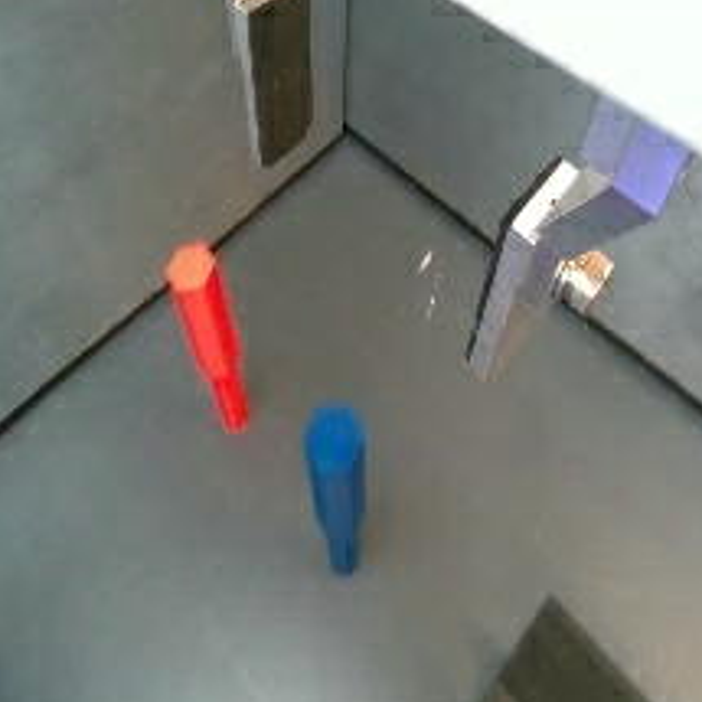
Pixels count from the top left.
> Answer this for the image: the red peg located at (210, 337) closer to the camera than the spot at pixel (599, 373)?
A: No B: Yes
B
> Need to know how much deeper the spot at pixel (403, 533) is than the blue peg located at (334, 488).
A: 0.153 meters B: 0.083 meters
B
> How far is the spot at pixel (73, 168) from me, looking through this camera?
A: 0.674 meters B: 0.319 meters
B
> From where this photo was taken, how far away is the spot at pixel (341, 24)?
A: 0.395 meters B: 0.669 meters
A
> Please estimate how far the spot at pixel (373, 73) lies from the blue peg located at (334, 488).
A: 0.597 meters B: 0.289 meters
B
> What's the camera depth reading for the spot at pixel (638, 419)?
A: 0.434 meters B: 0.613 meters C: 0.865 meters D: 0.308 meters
D
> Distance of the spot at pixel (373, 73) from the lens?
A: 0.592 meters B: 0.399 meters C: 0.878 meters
B
